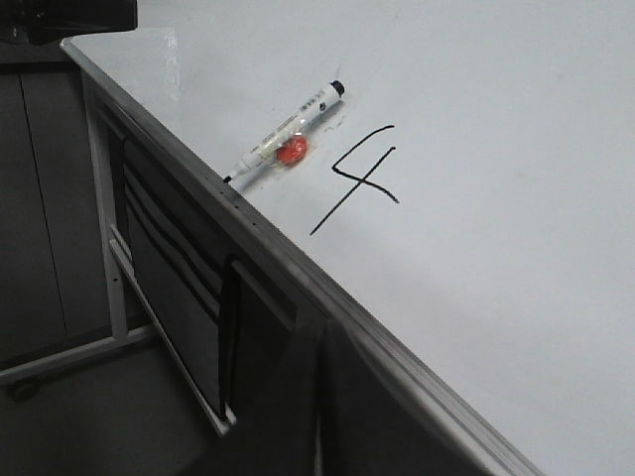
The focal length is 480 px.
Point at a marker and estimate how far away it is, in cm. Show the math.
Pixel: (329, 94)
Endpoints: (224, 182), (341, 85)
Span in the image = √((341 − 224)² + (182 − 85)²) = 152 px
True span ≈ 13.0 cm
Depth = focal length × true span / span in the image = 480 × 13.0 / 152 = 41.1 cm
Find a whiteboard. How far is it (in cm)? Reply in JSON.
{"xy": [497, 270], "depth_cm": 28.7}
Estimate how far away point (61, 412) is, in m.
1.190
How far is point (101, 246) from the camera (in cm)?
116.8
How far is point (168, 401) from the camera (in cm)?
118.6
